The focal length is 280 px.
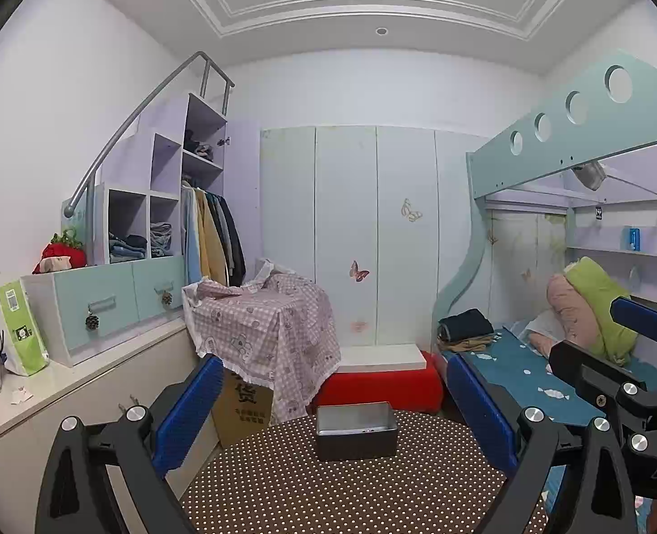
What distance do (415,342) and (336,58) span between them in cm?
214.7

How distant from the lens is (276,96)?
68.11 inches

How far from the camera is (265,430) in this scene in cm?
50.5

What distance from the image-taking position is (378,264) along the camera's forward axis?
1.75 m

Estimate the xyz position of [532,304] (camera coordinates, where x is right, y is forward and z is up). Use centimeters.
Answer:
(149.0, 162.8, -25.8)

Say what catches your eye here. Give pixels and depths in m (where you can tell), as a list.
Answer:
- low white counter (65, 381)
- pink checked cloth (264, 323): 1.043 m
- brown polka-dot cloth (336, 508): 0.299 m
- small grey metal box (356, 431): 0.409 m
- red stool (381, 386): 1.450 m

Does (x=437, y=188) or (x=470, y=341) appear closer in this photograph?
(x=470, y=341)

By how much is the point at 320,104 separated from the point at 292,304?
1.40 metres

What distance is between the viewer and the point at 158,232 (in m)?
1.14

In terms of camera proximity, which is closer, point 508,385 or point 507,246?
point 508,385

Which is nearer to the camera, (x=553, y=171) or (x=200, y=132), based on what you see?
(x=553, y=171)

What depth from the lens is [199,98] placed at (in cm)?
125.0

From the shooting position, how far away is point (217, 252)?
1.40 meters

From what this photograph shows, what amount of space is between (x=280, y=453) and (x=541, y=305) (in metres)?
2.05

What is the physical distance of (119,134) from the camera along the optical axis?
2.548 ft

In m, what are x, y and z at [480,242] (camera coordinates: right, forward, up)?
(0.992, 1.639, 0.167)

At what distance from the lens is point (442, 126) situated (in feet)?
5.36

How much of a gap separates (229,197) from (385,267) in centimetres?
110.8
